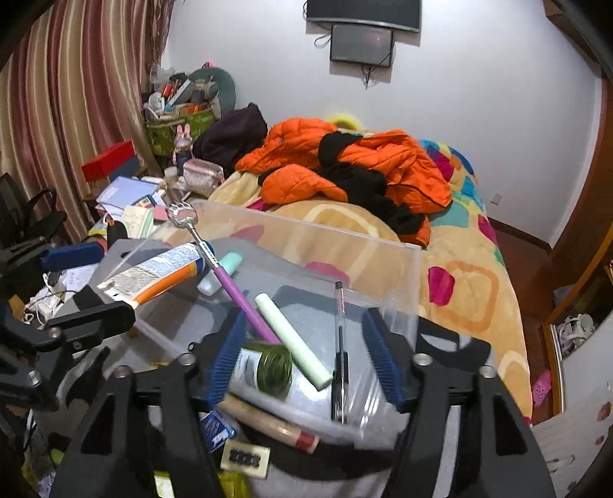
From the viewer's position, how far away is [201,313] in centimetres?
22.7

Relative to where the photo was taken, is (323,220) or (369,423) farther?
(323,220)

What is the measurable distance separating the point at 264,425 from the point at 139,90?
222.0 centimetres

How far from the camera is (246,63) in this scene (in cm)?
132.0

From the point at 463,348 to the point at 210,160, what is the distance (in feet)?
3.307

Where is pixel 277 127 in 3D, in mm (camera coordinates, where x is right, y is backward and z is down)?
(-87, -753, -450)

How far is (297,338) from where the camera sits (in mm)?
192

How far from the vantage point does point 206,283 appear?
0.242 metres

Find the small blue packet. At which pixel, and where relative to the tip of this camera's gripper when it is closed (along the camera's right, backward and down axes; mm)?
(217, 428), offset (-67, -10, 99)

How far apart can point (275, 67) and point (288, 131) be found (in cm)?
111.8

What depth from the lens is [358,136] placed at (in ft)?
2.141

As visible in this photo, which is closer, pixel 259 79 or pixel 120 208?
pixel 120 208

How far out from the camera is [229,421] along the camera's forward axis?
0.493ft

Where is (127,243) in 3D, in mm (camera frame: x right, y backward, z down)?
(-280, -305, -17)

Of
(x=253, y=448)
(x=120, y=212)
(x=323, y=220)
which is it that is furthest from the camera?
(x=120, y=212)

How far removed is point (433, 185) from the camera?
64.2 centimetres

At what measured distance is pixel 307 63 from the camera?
124.3 centimetres

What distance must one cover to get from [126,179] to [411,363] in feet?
3.564
